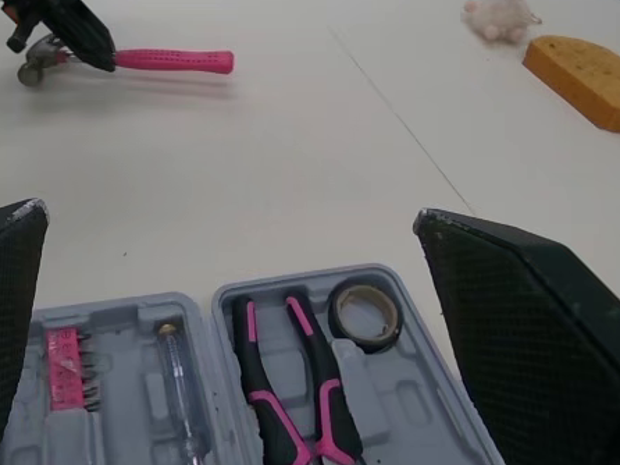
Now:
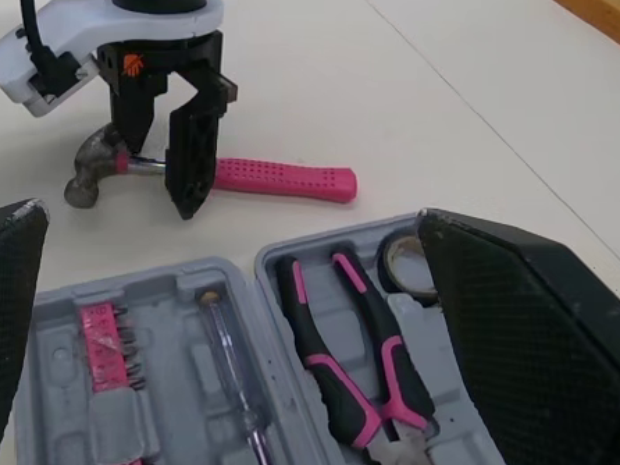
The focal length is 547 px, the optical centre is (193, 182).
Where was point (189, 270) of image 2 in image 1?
[151, 303]
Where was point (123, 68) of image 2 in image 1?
moved
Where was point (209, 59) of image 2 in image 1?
moved
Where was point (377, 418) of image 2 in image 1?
[307, 454]
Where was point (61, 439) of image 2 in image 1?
[17, 452]
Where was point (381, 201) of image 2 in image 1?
[340, 249]
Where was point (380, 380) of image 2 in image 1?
[316, 419]
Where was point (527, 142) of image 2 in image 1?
[484, 203]
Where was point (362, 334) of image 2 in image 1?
[305, 374]
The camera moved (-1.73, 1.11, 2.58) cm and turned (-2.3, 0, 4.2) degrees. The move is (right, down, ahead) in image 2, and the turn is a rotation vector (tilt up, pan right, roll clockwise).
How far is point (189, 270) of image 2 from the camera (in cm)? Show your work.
In image 1: (151, 303)
Lens distortion: small
Without the rotation = (151, 303) rotated by (2.3, 0, -4.2) degrees = (159, 283)
Parallax in x = 159 - 189 = -30 px
Pixels from centre = 159 - 193 = -34 px
Depth = (focal length * move right - pixels from centre * move ahead) / parallax = (547 * (-1.73) - (-34) * 2.58) / (-30) = (-946.31 - (-87.72)) / (-30) = -858.59 / (-30) = 28.6 cm
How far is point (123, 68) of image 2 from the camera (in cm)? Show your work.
In image 1: it moved, so can't triangulate
Depth ~ 27.4 cm
